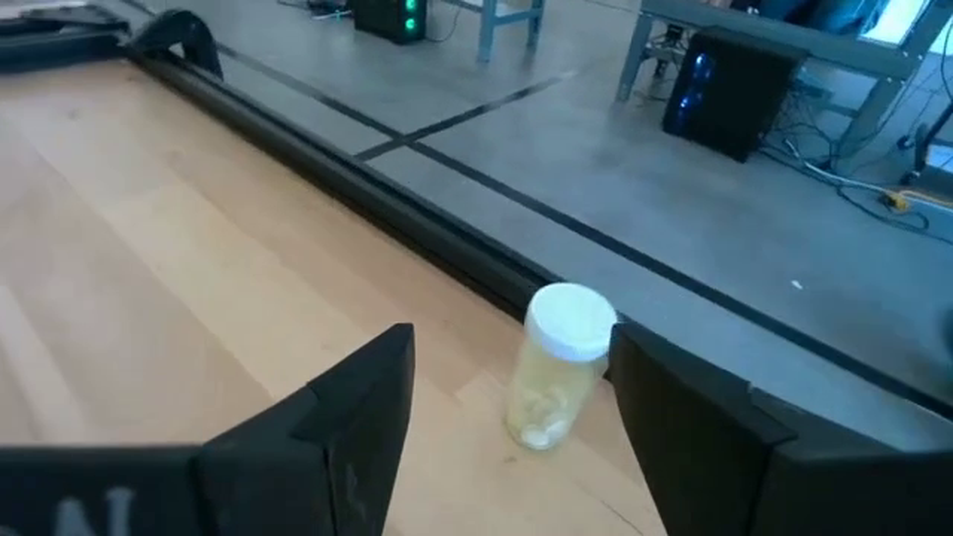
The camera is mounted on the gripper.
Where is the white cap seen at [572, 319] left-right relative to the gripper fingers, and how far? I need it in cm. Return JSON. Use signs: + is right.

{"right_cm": 1.9}

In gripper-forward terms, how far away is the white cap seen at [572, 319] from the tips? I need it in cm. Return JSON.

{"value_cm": 3.4}

